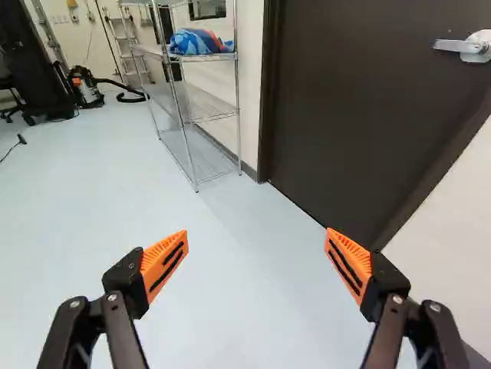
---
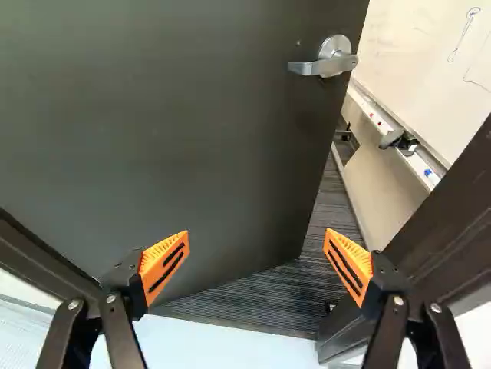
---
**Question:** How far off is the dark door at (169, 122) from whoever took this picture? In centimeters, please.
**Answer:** 39.8 centimeters

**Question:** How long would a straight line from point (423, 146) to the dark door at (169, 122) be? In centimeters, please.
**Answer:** 88.1 centimeters

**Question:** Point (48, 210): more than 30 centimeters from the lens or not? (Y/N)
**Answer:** Y

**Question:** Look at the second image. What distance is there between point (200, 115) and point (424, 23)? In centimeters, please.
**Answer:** 95.7 centimeters

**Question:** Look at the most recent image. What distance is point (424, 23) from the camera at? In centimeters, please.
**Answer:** 66.7 centimeters

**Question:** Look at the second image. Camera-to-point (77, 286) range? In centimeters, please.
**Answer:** 59.0 centimeters

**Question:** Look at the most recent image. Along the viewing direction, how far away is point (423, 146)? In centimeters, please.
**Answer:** 68.4 centimeters

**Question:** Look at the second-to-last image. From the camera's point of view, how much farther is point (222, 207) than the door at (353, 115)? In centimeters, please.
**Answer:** 46.2 centimeters

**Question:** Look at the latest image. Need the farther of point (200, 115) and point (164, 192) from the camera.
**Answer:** point (164, 192)

